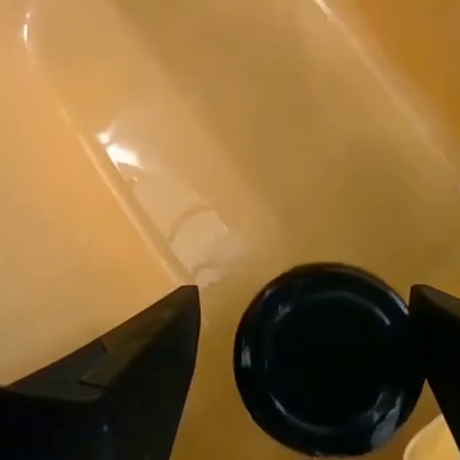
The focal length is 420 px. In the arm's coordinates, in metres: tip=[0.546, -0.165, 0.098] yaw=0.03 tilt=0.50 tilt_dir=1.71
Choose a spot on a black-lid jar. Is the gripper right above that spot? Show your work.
Black-lid jar: pixel (325, 355)
Where the gripper would land: (311, 300)
Gap right in the picture ≈ 0.004 m
Gap up in the picture ≈ -0.012 m
Picture right, in the arm's axes = (cos(yaw), sin(yaw)) = (cos(0.03), sin(0.03)) = (1.000, 0.030)
Picture up, in the arm's axes = (-sin(yaw), cos(yaw)) = (-0.030, 1.000)
Move = gap right · picture right + gap up · picture up = 0.004 · (1.000, 0.030) + (-0.012) · (-0.030, 1.000) = (0.004, -0.012) m
Goal = tip + move = (0.546, -0.165) + (0.004, -0.012) = (0.550, -0.177) m
Length of the move = √(0.004² + (-0.012)²) = 0.013 m
Lined up (within 0.02 m)? 0.013 < 0.02, so yes
